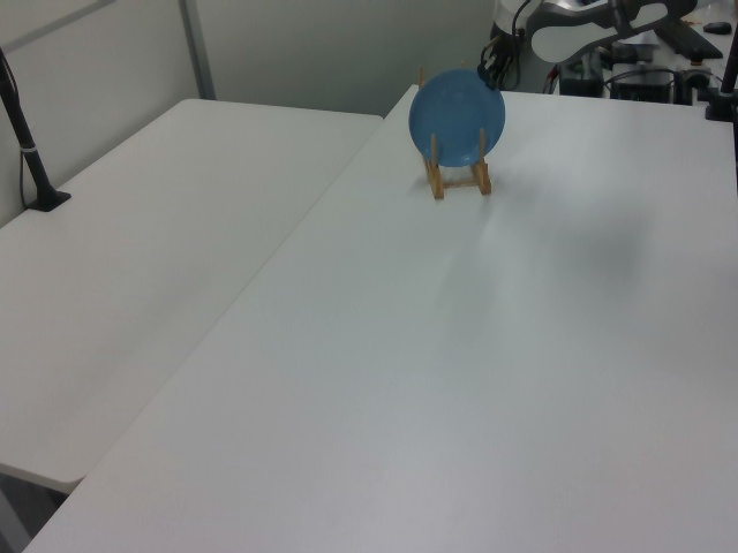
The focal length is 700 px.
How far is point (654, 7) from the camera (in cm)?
98.0
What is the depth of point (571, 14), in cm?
105.3
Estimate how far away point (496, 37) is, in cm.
126.5
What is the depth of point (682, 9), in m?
0.971
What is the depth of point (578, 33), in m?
1.057
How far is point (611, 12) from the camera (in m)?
1.011
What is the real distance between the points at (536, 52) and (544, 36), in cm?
3.8
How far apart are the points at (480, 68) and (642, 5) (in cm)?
37.2
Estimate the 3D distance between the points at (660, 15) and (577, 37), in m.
0.121
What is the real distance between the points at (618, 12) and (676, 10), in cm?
7.7
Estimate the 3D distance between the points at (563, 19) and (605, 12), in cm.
6.5
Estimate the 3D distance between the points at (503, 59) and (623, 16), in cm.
32.6
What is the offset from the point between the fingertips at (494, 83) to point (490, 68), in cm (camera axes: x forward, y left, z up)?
-9.8, 2.4, 0.1
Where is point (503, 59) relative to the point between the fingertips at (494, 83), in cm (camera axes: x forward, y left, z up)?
-10.3, 0.1, 1.7
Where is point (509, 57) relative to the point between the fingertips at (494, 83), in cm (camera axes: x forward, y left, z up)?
-10.6, -0.9, 2.0
